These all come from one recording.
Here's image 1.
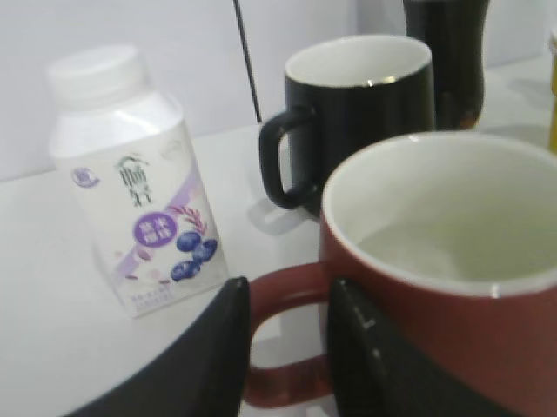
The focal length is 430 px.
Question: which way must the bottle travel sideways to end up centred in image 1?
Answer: right

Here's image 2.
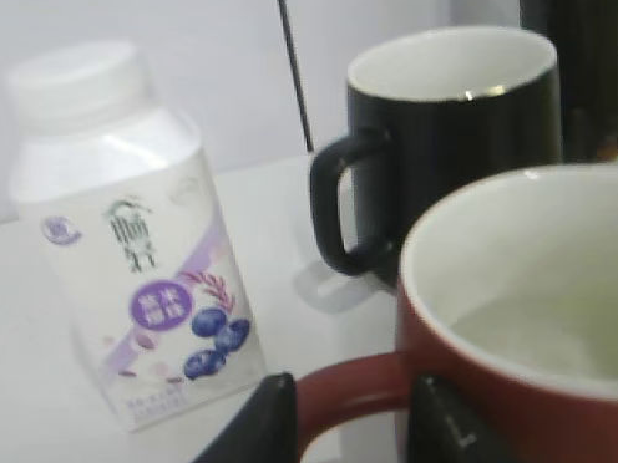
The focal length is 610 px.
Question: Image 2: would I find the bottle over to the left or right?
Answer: left

